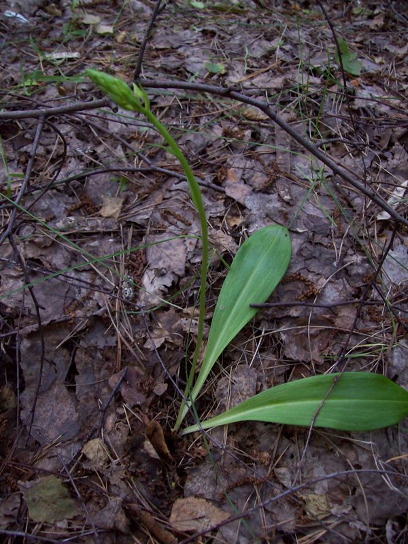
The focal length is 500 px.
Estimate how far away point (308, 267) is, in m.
0.38
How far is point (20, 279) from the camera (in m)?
0.37
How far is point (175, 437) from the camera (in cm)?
33.2
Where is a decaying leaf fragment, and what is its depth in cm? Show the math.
Position in the image: (195, 515)
Edges: (171, 515), (228, 515)
Apparent size = 228 - 171 = 57 px
True size ~ 3.5 cm
Distance from the camera = focal length * true size / apparent size = 500 * 3.5 / 57 = 30.7 cm
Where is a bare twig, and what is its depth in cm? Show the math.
Position in the image: (344, 350)
Edges: (293, 481), (395, 226)
Apparent size = sqrt((395 - 293)**2 + (481 - 226)**2) = 275 px
True size ~ 19.0 cm
Distance from the camera = focal length * true size / apparent size = 500 * 19.0 / 275 = 34.5 cm
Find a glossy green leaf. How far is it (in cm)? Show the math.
Position in the image: (244, 292)
Edges: (177, 427), (279, 227)
Apparent size = sqrt((279 - 177)**2 + (427 - 227)**2) = 225 px
True size ~ 16.5 cm
Distance from the camera = focal length * true size / apparent size = 500 * 16.5 / 225 = 36.7 cm
